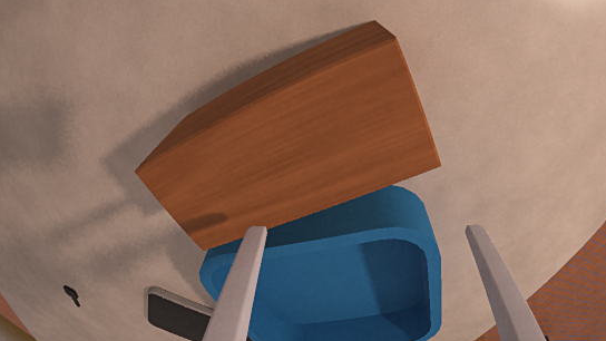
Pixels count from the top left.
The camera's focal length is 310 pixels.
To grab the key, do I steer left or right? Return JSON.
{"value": "left"}
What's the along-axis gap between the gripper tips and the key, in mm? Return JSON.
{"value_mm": 61}
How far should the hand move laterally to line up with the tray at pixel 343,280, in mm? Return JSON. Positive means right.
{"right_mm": -6}
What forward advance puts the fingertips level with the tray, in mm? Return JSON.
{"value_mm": 63}
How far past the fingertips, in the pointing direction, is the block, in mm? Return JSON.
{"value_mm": 15}
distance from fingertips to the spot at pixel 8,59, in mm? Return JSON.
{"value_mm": 252}
